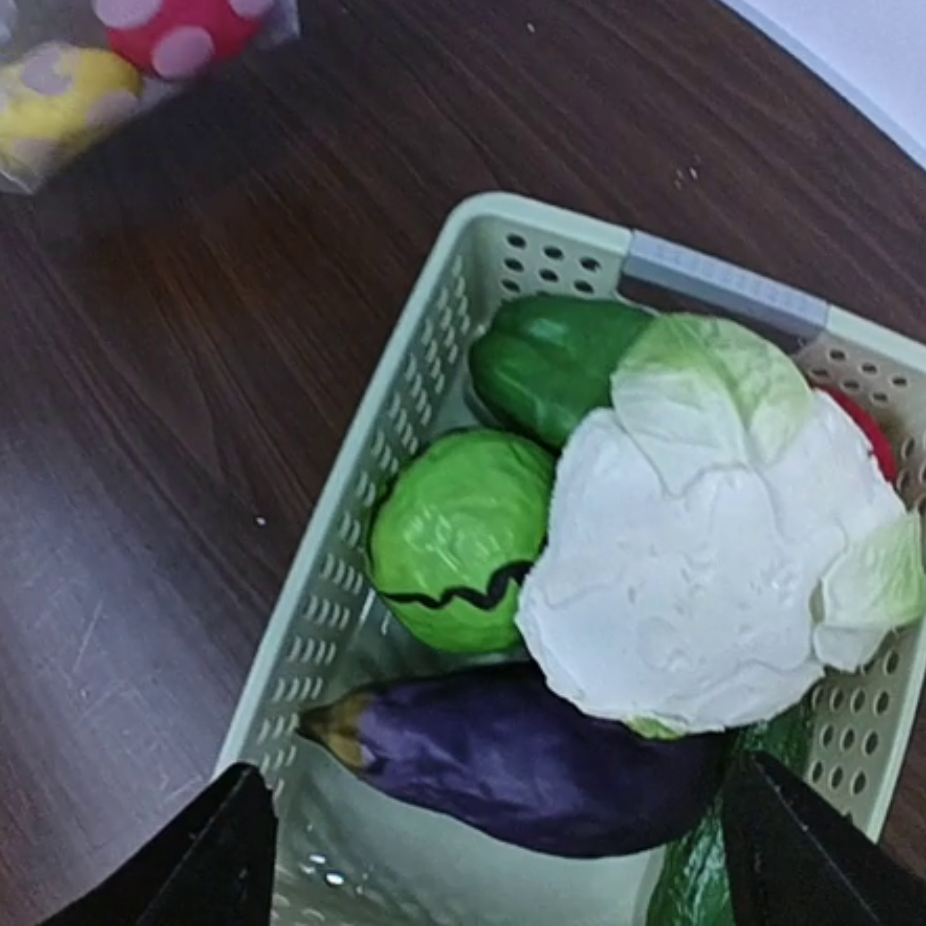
> Would a straight-line move of 8.1 in from the gripper's fingertips be enough to reach the eggplant located at (x=512, y=761)? Answer yes or no.
yes
> Keeping the gripper fixed, does the cauliflower located at (x=700, y=572) need to slide rightward to come in line with it? Answer yes or no.
no
> From the camera's view, does the eggplant located at (x=512, y=761) sit to the right or to the left of the cucumber located at (x=702, y=872)?
left
